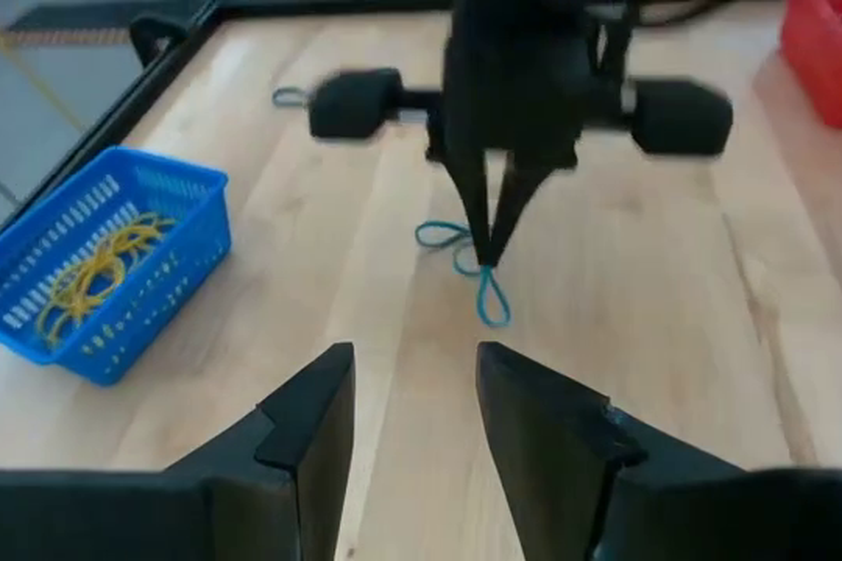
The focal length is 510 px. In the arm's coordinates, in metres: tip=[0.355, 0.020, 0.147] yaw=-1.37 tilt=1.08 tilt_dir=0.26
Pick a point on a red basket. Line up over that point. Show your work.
Red basket: pixel (838, 94)
Going straight down, the gripper lands at: (432, 555)
Gap right in the image: about 0.294 m
Gap up in the image: about 0.263 m
Image right, in the arm's axes = (cos(yaw), sin(yaw)) = (cos(-1.37), sin(-1.37)) = (0.199, -0.980)
Image up, in the arm's axes = (-sin(yaw), cos(yaw)) = (0.980, 0.199)
Move = gap right * image right + gap up * image up = 0.294 * (0.199, -0.980) + 0.263 * (0.980, 0.199) = (0.316, -0.236) m
Goal = tip + move = (0.355, 0.020) + (0.316, -0.236) = (0.671, -0.216) m
Distance to move = sqrt(0.316^2 + (-0.236)^2) = 0.394 m
Lined up before the move (within 0.02 m)? 0.394 >= 0.02, so no
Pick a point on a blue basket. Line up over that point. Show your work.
Blue basket: pixel (131, 184)
Going straight down, the gripper lands at: (432, 555)
Gap right in the image: about -0.198 m
Gap up in the image: about 0.241 m
Image right, in the arm's axes = (cos(yaw), sin(yaw)) = (cos(-1.37), sin(-1.37)) = (0.199, -0.980)
Image up, in the arm's axes = (-sin(yaw), cos(yaw)) = (0.980, 0.199)
Move = gap right * image right + gap up * image up = -0.198 * (0.199, -0.980) + 0.241 * (0.980, 0.199) = (0.197, 0.242) m
Goal = tip + move = (0.355, 0.020) + (0.197, 0.242) = (0.552, 0.262) m
Distance to move = sqrt(0.197^2 + 0.242^2) = 0.312 m
Lined up before the move (within 0.02 m)? 0.312 >= 0.02, so no
